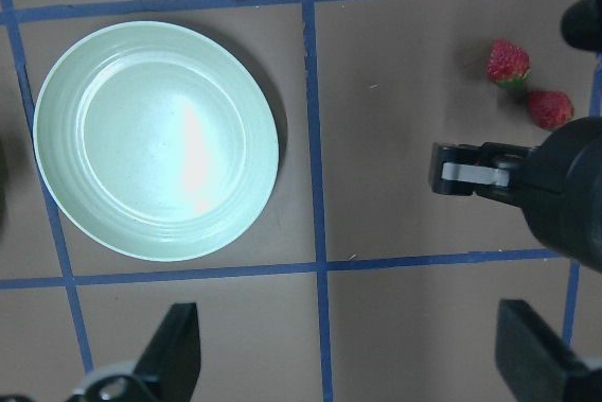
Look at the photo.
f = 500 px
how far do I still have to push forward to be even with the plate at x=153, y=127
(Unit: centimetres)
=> 26.9 cm ahead.
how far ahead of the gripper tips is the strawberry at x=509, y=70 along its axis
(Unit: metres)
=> 0.248 m more.
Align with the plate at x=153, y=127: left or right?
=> Left, I think.
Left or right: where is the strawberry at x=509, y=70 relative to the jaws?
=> Right!
